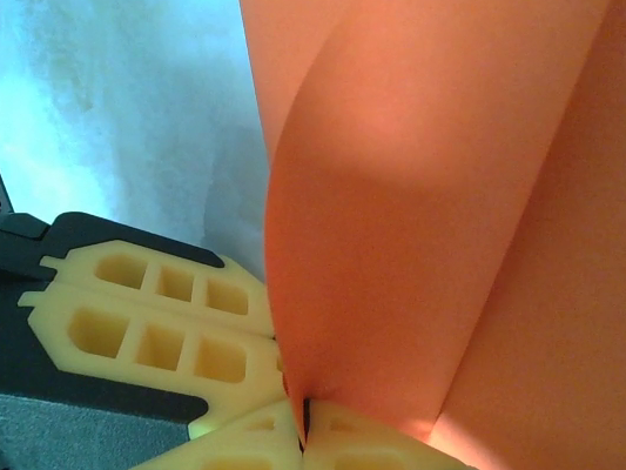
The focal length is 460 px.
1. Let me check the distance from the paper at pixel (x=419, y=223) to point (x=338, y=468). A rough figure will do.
41 mm.
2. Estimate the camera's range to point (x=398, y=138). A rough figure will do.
74 mm.
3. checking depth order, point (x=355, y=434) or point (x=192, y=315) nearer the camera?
Point (x=355, y=434).
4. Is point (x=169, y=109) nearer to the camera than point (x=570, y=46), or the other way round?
Point (x=570, y=46).
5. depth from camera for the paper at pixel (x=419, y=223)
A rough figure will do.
79 mm.
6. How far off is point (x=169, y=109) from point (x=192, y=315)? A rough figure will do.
64 mm.
